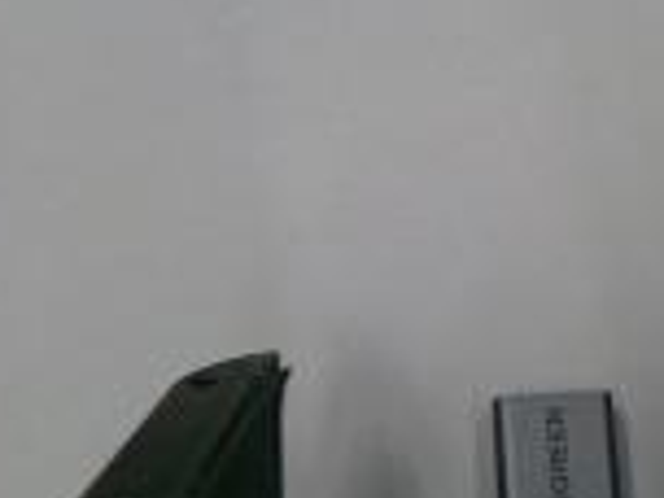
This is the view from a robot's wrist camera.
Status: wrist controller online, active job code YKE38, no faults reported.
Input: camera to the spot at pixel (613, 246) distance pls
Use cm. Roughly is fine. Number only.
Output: 12
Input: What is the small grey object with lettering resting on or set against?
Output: It is against a plain pale grey surface.
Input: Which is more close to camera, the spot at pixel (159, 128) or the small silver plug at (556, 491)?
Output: small silver plug at (556, 491)
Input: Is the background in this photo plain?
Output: Yes, it is plain.
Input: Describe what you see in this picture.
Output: A dark, pointed gripper finger and part of a small grey device with printed lettering appear at the bottom of a blurry view of a plain pale grey surface.
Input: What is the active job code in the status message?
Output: The active job code is YKE38.
